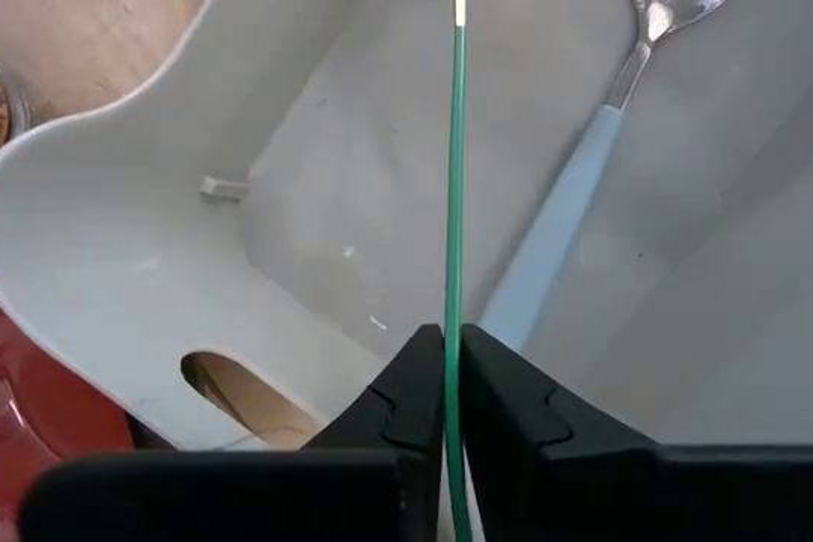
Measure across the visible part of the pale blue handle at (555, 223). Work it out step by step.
True size ~ 1.3 cm
Endpoints: (538, 215), (576, 234)
Size in pixels = sqrt((576 - 538)**2 + (234 - 215)**2) = 42 px
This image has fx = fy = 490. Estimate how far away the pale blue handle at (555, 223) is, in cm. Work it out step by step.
Depth = focal length * true size / size in pixels = 490 * 1.3 / 42 = 15.2 cm
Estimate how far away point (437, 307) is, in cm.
15.4
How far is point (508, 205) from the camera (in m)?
0.149
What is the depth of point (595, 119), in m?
0.143
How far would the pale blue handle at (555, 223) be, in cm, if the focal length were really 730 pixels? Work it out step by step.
Depth = focal length * true size / size in pixels = 730 * 1.3 / 42 = 22.6 cm
